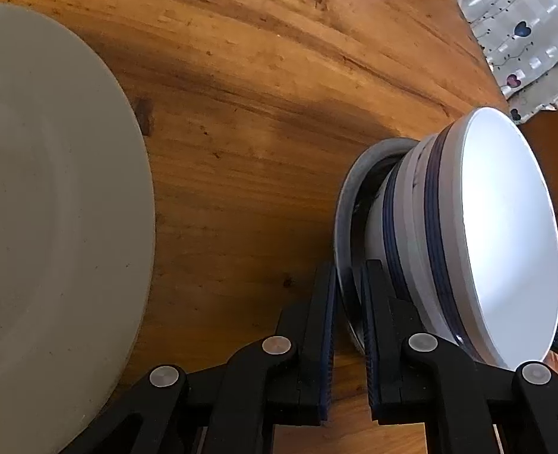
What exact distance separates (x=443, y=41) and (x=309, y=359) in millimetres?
417

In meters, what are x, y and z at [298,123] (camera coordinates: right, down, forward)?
(0.010, -0.057, 0.195)

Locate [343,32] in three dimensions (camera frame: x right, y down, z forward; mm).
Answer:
(46, -149, 249)

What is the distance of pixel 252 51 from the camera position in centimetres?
19.3

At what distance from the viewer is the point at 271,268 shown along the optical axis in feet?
0.524

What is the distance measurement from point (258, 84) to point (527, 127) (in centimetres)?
106.6

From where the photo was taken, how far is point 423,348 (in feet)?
0.246

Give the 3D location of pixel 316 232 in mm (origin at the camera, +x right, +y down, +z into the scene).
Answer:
(18, 3, 178)

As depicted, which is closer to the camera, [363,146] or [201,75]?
[201,75]

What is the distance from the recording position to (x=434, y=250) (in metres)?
0.103

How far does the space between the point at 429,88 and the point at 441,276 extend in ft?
0.822

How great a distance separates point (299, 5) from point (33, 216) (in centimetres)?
22.8

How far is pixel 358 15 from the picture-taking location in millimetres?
273

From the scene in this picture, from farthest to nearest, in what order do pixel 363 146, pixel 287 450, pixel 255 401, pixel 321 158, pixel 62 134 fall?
pixel 363 146 > pixel 321 158 > pixel 287 450 > pixel 62 134 > pixel 255 401

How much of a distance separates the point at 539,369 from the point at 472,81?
15.64 inches

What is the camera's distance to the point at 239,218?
16.0cm

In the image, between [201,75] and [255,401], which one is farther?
[201,75]

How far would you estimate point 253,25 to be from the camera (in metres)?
0.201

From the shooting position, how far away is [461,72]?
13.73 inches

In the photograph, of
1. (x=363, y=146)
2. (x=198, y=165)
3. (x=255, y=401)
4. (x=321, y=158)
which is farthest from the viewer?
(x=363, y=146)

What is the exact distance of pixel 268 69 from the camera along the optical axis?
0.196m

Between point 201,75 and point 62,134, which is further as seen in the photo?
point 201,75

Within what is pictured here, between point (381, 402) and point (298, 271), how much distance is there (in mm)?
99
